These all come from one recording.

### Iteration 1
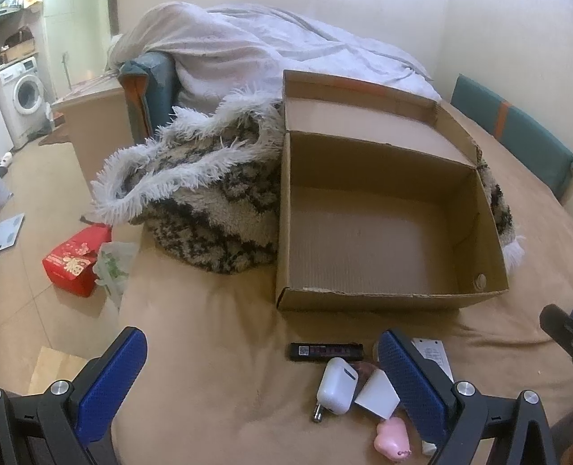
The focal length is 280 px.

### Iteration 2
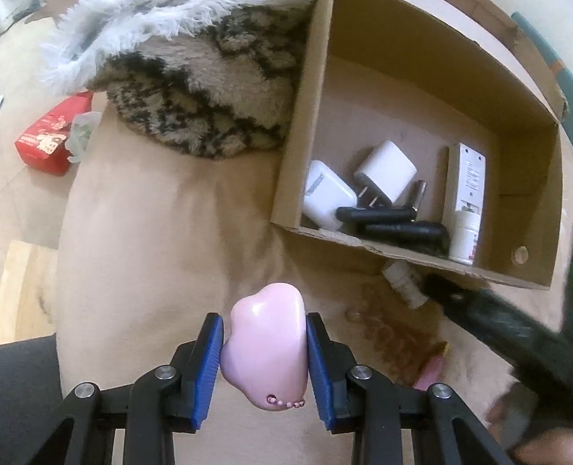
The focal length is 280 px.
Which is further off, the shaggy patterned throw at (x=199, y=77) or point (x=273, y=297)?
The shaggy patterned throw at (x=199, y=77)
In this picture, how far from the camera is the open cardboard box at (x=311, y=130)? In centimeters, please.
Approximately 12.9 cm
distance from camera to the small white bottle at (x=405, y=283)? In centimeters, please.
Approximately 21.4 cm
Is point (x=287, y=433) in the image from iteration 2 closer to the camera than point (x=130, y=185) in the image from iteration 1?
Yes
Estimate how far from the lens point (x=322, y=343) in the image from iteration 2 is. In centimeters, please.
Approximately 9.6 cm
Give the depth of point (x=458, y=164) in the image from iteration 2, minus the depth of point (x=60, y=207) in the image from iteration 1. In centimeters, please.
-81.7 cm
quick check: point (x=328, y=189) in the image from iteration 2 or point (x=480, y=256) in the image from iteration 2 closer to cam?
Point (x=328, y=189) in the image from iteration 2
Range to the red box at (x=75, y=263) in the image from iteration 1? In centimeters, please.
Approximately 72.3 cm
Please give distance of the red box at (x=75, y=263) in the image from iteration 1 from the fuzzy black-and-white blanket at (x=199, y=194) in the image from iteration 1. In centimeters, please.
Approximately 73.1 cm
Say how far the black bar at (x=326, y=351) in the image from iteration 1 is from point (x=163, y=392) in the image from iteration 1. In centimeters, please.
Approximately 17.7 cm
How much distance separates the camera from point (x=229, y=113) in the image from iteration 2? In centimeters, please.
Approximately 20.4 cm
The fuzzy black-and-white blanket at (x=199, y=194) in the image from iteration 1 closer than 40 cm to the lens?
Yes
